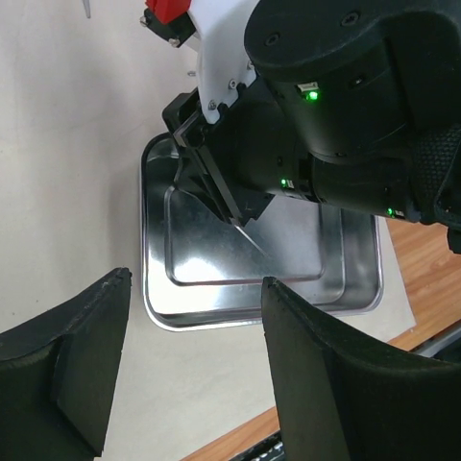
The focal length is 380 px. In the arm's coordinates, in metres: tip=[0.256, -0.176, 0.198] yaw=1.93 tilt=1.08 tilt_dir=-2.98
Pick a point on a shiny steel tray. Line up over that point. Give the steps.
Shiny steel tray: pixel (206, 266)
Going straight down, the gripper lands at: (122, 288)
Error right in the picture: about 0.076 m
Error up in the picture: about 0.023 m
Picture right, in the arm's axes = (cos(yaw), sin(yaw)) = (cos(1.93), sin(1.93)) = (-0.352, 0.936)
Picture up, in the arm's axes = (-sin(yaw), cos(yaw)) = (-0.936, -0.352)
Move = error right * picture right + error up * picture up = 0.076 * (-0.352, 0.936) + 0.023 * (-0.936, -0.352) = (-0.048, 0.063) m
New position = tip + move = (0.256, -0.176) + (-0.048, 0.063) = (0.208, -0.113) m
Distance to move = sqrt((-0.048)^2 + 0.063^2) = 0.079 m
Lined up before the move (within 0.02 m)? 0.079 >= 0.02, so no
